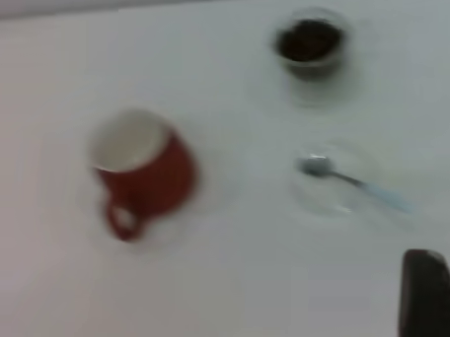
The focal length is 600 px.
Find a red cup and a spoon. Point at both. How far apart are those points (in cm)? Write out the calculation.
Red cup: at (142, 161), depth ≈ 56.0 cm
Spoon: at (315, 166), depth ≈ 61.1 cm
Offset across the image ≈ 16.2 cm
Depth offset = 61.1 − 56.0 = 5.1 cm
Straight-line distance = √(offset across the image² + depth offset²) = √(16.2² + 5.1²) = 17.0 cm
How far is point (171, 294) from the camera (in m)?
0.557
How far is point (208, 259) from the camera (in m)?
0.570
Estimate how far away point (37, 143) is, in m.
0.696
